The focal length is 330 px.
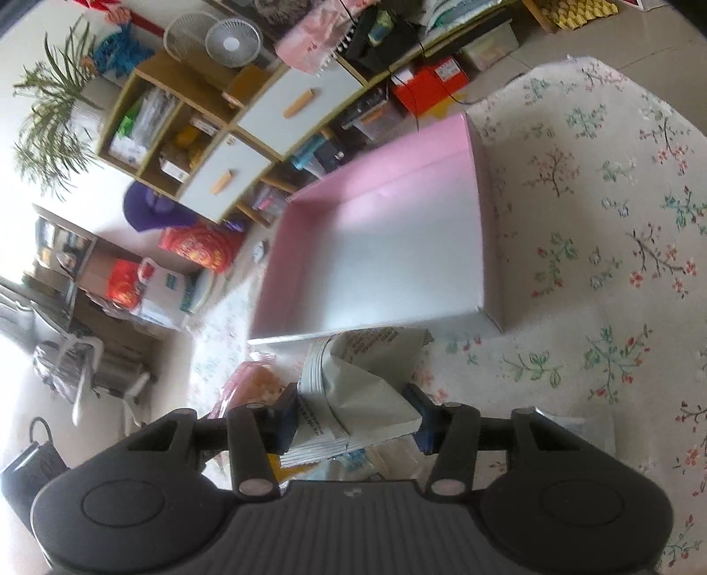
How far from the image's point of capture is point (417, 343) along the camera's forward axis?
0.467 feet

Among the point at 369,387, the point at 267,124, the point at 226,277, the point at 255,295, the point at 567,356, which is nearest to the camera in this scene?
the point at 369,387

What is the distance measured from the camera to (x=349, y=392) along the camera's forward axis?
119 millimetres

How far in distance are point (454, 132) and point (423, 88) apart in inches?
29.86

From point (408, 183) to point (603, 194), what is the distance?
0.653ft

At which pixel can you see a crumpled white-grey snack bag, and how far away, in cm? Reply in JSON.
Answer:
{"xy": [363, 385], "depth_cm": 12.0}

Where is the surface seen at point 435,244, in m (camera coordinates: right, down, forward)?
(0.070, -0.059, 0.277)

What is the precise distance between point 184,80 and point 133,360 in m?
2.011

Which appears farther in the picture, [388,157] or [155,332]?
[155,332]

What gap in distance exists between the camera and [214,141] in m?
0.908

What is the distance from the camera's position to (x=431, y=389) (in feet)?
0.752

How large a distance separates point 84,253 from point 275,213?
1.240 meters

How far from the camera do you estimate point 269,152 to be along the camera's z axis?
97.7 cm

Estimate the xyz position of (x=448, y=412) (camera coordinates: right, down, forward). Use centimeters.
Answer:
(2.9, 3.1, 9.8)

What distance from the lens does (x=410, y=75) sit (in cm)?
79.3

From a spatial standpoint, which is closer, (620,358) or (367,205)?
(620,358)

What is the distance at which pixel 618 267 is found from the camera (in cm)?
16.1

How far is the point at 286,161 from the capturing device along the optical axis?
43.10 inches
